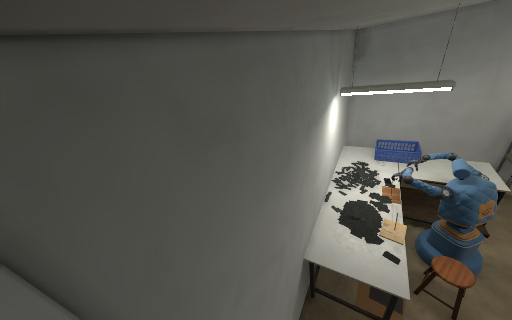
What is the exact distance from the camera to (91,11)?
8.55 inches

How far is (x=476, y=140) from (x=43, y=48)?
15.299 ft

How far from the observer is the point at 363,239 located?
73.57 inches

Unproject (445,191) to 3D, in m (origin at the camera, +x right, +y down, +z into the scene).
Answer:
(1.881, 0.313, 1.847)

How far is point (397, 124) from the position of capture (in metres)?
3.373

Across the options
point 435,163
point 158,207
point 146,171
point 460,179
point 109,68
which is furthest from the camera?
point 435,163

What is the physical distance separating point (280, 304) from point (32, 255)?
5.015ft

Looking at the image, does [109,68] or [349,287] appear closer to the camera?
[109,68]

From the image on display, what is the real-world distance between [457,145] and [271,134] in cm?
394.6

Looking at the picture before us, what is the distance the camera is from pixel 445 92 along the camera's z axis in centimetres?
285.7

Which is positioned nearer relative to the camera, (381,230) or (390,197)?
(381,230)

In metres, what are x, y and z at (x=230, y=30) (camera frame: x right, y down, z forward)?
(-0.078, -0.394, 0.566)

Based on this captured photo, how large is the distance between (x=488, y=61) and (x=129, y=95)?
417.0 centimetres

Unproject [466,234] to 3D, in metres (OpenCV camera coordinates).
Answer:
(2.207, 0.781, 1.952)

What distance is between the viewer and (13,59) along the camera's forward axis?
24.7cm

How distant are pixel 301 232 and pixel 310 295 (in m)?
1.103

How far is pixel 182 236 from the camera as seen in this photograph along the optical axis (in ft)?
1.717

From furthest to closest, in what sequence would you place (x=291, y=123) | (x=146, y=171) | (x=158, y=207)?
(x=291, y=123) > (x=158, y=207) > (x=146, y=171)

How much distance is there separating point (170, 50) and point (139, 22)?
13.4 cm

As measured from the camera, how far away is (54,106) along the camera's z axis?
0.930ft

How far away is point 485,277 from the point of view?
6.709 feet

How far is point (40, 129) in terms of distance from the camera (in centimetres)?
27.4

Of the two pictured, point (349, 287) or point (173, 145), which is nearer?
point (173, 145)
